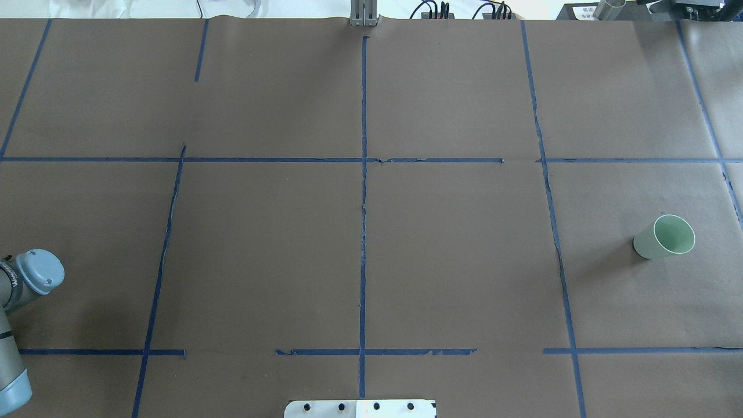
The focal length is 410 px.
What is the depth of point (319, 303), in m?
0.788
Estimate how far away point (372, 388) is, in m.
0.736
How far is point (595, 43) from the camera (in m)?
1.024
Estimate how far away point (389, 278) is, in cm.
80.5
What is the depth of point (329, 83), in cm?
97.2
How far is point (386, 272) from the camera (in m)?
0.816
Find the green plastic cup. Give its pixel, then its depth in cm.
(645, 245), 79.0 cm
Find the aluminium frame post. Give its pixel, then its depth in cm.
(363, 13), 98.9 cm
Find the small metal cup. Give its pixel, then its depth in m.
(603, 11), 1.077 m
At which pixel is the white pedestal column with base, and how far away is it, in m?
(329, 408), 0.710 m
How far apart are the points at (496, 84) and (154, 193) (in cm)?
81.3
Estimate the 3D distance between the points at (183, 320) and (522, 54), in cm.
96.9
